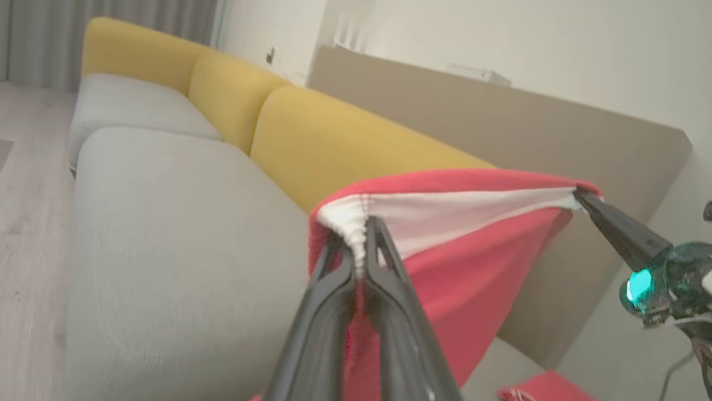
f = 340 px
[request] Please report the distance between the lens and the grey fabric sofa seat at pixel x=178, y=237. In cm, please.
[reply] 68.9 centimeters
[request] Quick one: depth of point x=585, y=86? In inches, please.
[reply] 39.6 inches
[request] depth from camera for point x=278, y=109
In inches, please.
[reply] 54.1 inches
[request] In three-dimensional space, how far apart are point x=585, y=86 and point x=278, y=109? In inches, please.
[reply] 42.5 inches
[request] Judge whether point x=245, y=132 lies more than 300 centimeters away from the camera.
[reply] nope
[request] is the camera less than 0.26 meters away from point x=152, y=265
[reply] nope
